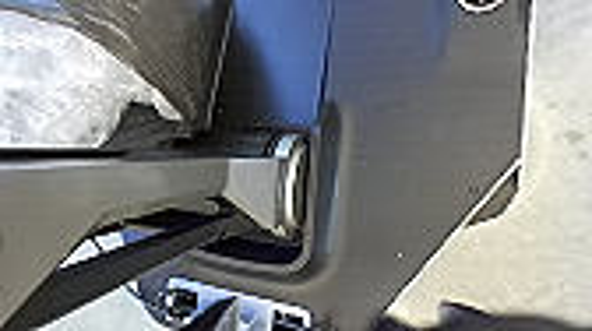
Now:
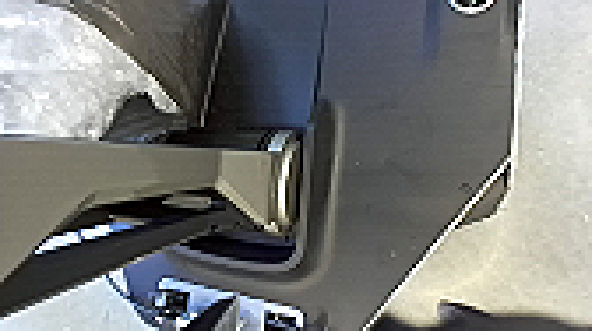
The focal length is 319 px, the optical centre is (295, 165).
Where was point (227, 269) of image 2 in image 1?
[234, 269]
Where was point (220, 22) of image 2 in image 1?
[223, 27]
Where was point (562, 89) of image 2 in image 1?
[574, 87]
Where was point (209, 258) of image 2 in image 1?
[215, 258]
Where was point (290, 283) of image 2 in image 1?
[298, 283]
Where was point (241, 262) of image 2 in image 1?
[248, 262]
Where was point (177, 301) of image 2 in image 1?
[187, 300]
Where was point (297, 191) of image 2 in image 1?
[304, 194]
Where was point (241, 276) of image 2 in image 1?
[249, 276]
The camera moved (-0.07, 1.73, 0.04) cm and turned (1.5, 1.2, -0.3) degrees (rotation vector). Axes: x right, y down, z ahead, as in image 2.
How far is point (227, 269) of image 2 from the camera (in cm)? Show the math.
Same point in image 1: (234, 269)
Lens distortion: small
With the camera's turn undone = (234, 269) rotated by (-1.5, -1.2, 0.3) degrees = (226, 278)
Disparity in y = 278 - 269 = 9 px, too small to triangulate
Estimated depth ≈ 43.2 cm
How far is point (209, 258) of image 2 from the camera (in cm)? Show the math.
Same point in image 1: (215, 258)
Lens distortion: small
With the camera's turn undone = (215, 258) rotated by (-1.5, -1.2, 0.3) degrees = (207, 267)
Disparity in y = 267 - 258 = 9 px, too small to triangulate
Estimated depth ≈ 43.0 cm
